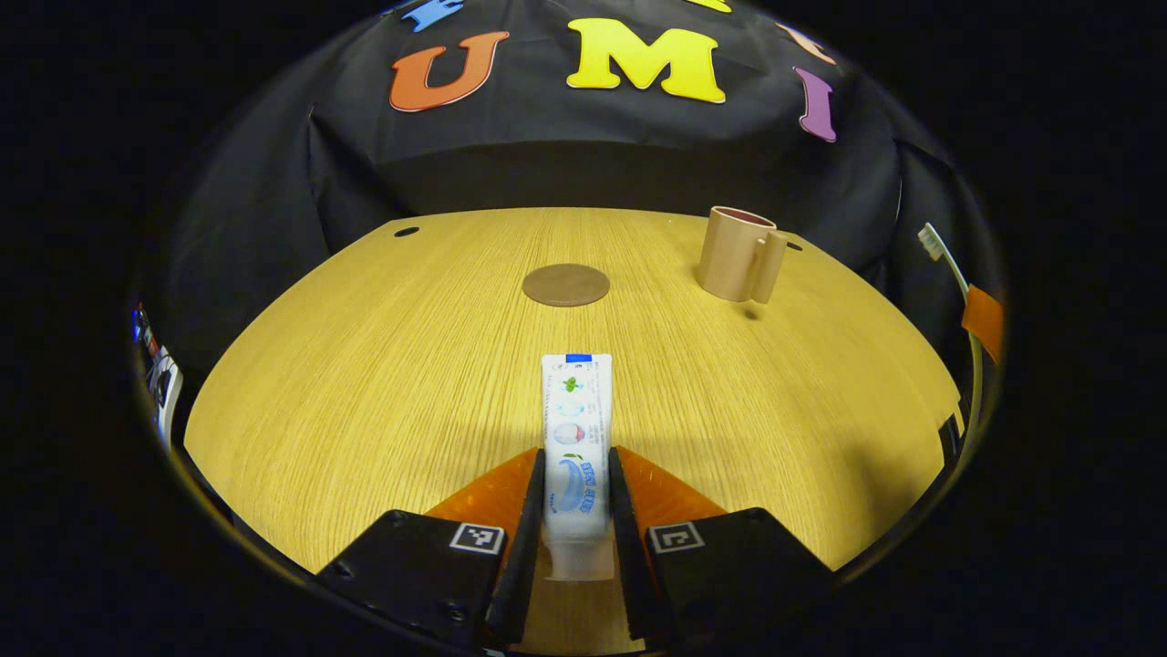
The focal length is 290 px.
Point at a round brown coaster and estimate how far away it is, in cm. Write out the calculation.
Location: (565, 285)
Opposite edges: (522, 285), (610, 285)
Size in pixels = 610 − 522 = 88 px
Actual size ≈ 9.1 cm
Depth = focal length × actual size ÷ size in pixels = 290 × 9.1 ÷ 88 = 30.0 cm
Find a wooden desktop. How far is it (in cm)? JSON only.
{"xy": [383, 365], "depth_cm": 19.3}
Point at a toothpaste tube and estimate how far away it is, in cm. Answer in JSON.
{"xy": [576, 438], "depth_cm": 12.6}
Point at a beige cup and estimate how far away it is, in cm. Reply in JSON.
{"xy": [737, 265], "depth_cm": 25.6}
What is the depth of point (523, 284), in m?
0.295
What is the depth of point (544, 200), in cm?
55.8
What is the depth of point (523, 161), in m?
0.490
